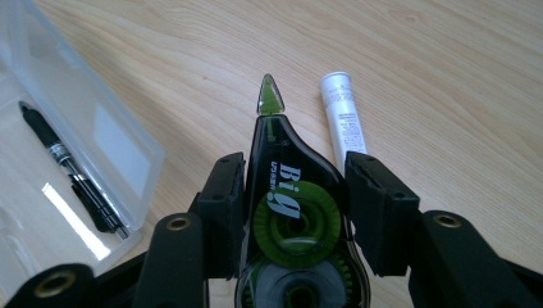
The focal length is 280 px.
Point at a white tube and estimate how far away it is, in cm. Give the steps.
Position in the image: (342, 112)
Edge pixels: (329, 125), (359, 119)
Size in pixels = √((359 − 329)² + (125 − 119)²) = 31 px
Real size ≈ 2.2 cm
Depth = focal length × real size / size in pixels = 280 × 2.2 / 31 = 19.9 cm
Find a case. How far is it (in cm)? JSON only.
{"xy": [96, 128], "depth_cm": 22.2}
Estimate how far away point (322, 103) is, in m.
0.237
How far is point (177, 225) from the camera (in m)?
0.068
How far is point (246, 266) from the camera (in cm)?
8.7
